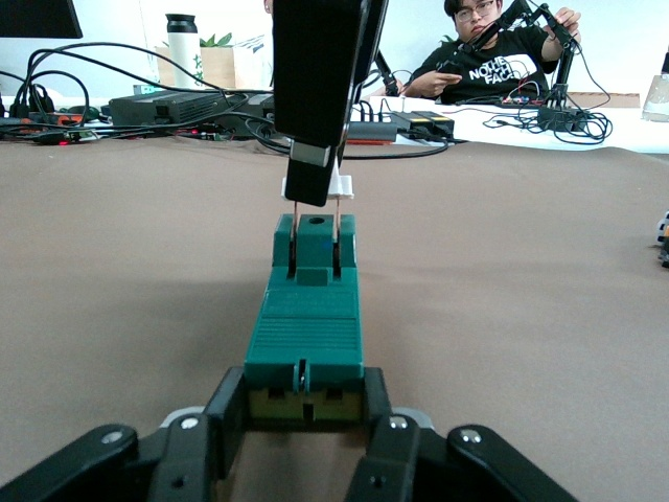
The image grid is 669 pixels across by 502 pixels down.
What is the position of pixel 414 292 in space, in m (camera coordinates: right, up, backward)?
(0.046, -0.022, -0.240)

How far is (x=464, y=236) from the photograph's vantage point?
31.5cm

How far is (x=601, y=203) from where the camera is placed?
0.393 m

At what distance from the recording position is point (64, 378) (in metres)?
0.174

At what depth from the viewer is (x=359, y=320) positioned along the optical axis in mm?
164

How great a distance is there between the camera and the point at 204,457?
9.3 centimetres

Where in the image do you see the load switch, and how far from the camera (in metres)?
(307, 329), 0.158 metres

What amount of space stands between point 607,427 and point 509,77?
146.8 centimetres

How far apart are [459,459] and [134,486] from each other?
85 mm

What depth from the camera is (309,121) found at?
15.3 centimetres

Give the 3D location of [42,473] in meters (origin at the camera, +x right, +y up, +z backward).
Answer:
(-0.068, -0.050, -0.093)

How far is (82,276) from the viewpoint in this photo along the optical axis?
25.3 centimetres

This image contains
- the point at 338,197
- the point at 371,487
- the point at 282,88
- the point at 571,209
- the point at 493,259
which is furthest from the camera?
the point at 571,209

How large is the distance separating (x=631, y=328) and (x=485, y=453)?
0.524 ft

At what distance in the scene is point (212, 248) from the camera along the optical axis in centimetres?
29.1

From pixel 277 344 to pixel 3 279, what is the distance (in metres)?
0.208

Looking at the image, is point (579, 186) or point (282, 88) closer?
point (282, 88)
